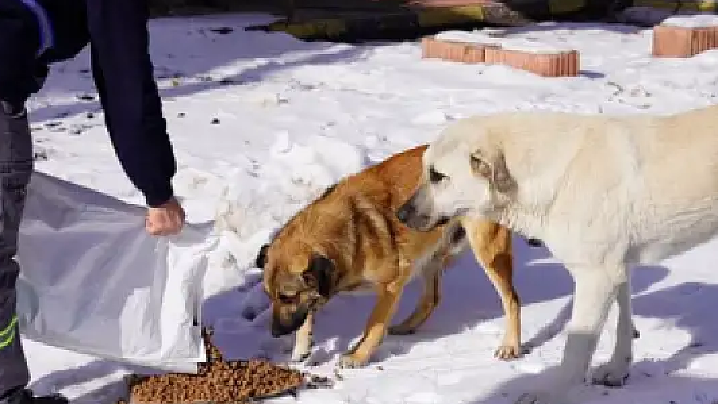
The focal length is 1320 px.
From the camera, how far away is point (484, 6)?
13.0m

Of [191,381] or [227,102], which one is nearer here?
[191,381]

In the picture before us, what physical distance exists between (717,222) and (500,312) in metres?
1.32

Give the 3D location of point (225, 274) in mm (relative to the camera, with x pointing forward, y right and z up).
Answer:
(5820, -592, -323)

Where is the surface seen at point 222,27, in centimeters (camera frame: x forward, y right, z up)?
(1134, -117, 150)

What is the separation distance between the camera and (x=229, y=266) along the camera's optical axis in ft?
19.4

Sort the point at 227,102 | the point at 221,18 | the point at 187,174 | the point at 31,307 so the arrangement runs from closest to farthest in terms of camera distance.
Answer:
the point at 31,307, the point at 187,174, the point at 227,102, the point at 221,18

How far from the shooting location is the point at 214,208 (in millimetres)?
6454

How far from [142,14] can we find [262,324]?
1.81 metres

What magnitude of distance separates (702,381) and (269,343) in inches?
66.1

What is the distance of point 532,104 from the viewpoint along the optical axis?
8794 mm

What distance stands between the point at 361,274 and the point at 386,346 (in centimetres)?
45

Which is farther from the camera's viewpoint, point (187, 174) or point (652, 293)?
point (187, 174)

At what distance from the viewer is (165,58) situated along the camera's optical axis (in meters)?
10.3

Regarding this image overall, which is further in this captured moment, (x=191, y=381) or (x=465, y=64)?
(x=465, y=64)

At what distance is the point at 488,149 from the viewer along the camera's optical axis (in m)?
4.36

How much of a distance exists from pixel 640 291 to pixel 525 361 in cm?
105

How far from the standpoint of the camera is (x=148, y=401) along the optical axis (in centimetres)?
451

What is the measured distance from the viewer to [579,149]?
14.4 ft

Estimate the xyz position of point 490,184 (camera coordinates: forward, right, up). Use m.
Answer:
(4.35, 0.43, 0.06)

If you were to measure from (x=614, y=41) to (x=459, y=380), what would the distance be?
7.52 m

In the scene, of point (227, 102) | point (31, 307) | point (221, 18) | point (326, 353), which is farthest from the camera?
point (221, 18)

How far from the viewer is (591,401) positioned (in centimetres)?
456
